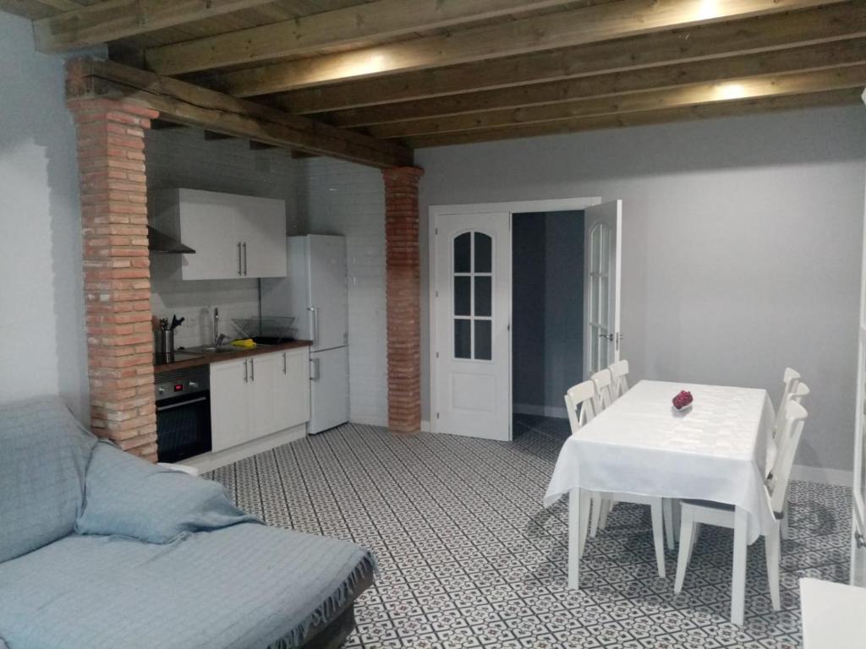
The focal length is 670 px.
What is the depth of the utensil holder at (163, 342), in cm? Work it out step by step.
Edge pixels: (164, 329), (164, 355)
True size: about 19.7 cm
Apparent size = 355 - 329 = 26 px
Distance = focal length * true size / apparent size = 670 * 19.7 / 26 = 507.7 cm
